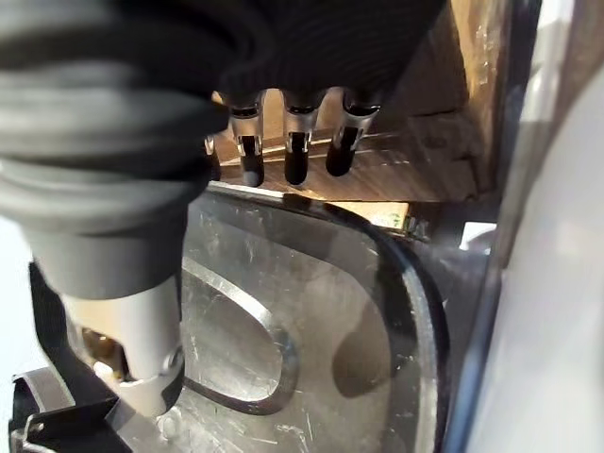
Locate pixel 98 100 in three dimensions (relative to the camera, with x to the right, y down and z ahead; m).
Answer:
(-0.026, -0.020, 0.042)

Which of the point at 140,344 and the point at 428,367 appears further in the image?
the point at 428,367

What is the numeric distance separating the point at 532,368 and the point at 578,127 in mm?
111

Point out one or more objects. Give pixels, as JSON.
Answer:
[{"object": "cardboard box", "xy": [415, 142]}]

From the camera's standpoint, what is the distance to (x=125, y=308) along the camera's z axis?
6.4 centimetres

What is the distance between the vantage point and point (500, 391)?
143 mm

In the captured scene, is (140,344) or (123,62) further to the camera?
(140,344)

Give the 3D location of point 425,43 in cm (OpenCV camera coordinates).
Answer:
(5.8, -8.3, 12.6)

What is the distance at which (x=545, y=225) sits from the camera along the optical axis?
5.43 inches

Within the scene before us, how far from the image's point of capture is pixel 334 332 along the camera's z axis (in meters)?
0.141

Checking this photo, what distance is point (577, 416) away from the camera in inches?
4.95

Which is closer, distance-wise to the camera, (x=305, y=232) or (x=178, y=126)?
(x=178, y=126)

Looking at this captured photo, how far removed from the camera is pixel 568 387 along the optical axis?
0.423 ft

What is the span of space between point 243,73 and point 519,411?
0.592 feet

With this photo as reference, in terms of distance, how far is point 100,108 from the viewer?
4.2cm

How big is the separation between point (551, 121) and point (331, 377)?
6.19 inches

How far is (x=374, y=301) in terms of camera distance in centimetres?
12.7

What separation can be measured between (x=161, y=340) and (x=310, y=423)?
111 millimetres
